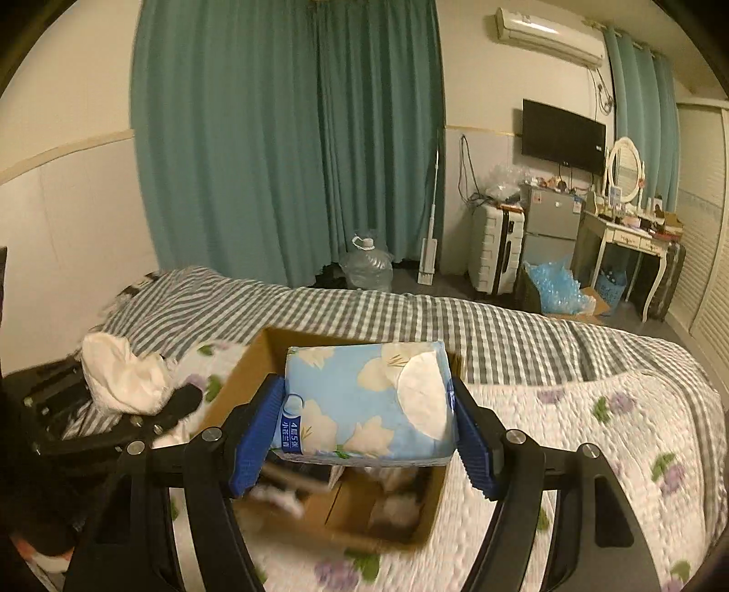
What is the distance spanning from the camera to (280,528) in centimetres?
15.3

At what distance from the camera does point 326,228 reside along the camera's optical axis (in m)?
2.116

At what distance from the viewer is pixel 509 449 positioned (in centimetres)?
6.5

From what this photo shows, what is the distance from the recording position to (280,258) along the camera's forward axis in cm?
154.2

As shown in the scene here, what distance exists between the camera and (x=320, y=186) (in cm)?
194.0

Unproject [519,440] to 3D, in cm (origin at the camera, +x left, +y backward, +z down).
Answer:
(-4.6, -6.7, 4.0)

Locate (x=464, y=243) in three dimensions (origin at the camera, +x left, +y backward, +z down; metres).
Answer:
(-0.745, -1.983, -0.463)

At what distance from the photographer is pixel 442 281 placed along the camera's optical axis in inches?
79.38

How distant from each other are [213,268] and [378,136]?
4.895 ft

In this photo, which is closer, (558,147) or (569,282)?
(569,282)

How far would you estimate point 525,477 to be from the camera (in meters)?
0.052

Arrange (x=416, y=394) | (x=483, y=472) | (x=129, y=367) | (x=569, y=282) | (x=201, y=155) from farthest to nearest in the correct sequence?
1. (x=569, y=282)
2. (x=201, y=155)
3. (x=129, y=367)
4. (x=416, y=394)
5. (x=483, y=472)

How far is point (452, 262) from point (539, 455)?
2.143 m

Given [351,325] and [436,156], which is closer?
[351,325]

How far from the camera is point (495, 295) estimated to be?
5.649 feet

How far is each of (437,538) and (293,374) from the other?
245mm

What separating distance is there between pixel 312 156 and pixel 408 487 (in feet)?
6.487

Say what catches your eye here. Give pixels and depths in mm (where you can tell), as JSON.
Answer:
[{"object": "dressing table", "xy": [633, 237]}, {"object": "cloth", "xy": [122, 373]}, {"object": "floral quilt", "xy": [569, 446]}, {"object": "white suitcase", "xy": [496, 248], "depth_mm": 1545}, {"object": "grey checked blanket", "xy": [410, 313], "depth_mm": 487}, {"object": "blue floral tissue pack", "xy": [364, 401], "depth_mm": 99}]
